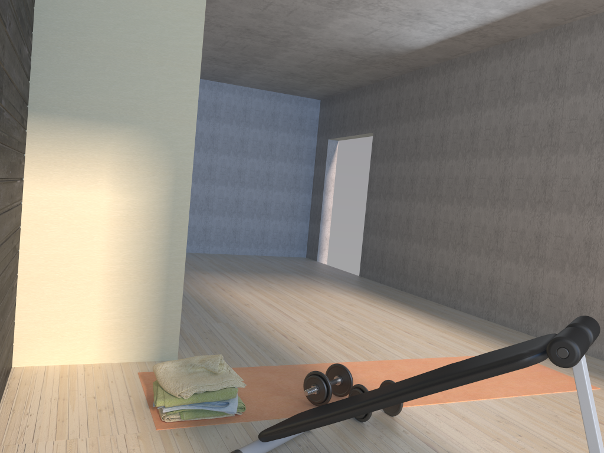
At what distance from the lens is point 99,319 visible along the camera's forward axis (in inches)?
117

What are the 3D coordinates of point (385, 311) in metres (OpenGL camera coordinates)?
(0.83, -0.84, -5.17)

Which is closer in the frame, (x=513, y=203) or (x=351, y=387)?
(x=351, y=387)

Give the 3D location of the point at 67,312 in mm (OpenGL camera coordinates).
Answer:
(-1296, -478, -2892)

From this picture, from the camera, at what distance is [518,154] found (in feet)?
16.3

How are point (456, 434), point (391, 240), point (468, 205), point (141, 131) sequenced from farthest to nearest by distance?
point (391, 240), point (468, 205), point (141, 131), point (456, 434)

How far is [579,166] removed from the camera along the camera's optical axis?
4.36m

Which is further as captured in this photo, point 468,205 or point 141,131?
point 468,205

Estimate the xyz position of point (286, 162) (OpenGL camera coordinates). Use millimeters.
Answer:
(-258, 1096, -8961)

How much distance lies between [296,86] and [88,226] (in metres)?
5.80

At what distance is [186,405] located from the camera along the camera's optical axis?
2330 mm

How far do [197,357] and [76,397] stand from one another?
588mm

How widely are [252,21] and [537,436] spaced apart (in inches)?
175

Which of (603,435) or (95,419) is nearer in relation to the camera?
(95,419)

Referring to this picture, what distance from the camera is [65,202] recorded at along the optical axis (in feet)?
9.32

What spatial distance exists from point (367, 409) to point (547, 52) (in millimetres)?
4214

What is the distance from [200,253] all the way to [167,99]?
18.6 feet

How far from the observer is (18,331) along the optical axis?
110 inches

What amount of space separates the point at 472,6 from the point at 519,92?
42.0 inches

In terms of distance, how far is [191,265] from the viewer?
7.05 metres

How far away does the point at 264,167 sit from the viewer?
8804mm

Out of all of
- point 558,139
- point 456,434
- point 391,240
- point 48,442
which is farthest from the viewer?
point 391,240

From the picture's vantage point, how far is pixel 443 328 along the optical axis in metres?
4.68
